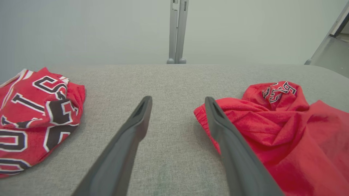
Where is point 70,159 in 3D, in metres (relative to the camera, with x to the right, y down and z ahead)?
(-0.133, 0.083, 0.164)

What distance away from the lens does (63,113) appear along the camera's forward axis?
6.39 inches

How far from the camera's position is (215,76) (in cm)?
34.1

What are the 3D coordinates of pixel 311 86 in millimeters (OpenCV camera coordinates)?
(365, -21, 340)

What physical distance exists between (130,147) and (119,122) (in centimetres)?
15.6

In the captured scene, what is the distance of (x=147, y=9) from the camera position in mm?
544

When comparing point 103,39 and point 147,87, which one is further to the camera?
point 103,39

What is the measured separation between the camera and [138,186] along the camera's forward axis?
148 mm

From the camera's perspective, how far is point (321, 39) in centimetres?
78.8

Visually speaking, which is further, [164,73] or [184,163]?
[164,73]

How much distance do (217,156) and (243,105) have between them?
0.254 feet

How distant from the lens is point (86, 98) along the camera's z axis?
247 millimetres

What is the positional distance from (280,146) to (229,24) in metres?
0.649

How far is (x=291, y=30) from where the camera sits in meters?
0.719

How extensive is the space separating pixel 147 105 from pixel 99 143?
13.4cm

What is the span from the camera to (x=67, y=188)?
0.462 feet

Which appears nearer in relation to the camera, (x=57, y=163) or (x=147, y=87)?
(x=57, y=163)
